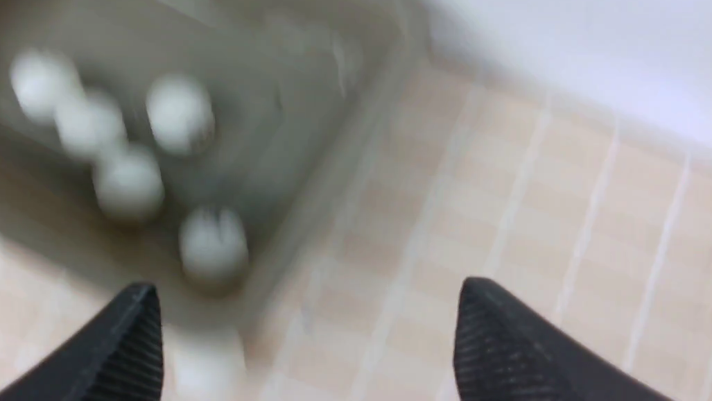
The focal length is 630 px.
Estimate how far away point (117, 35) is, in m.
0.426
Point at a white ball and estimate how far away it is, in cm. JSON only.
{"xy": [177, 100], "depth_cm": 39.1}
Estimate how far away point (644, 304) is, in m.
0.380
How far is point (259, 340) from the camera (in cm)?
37.6
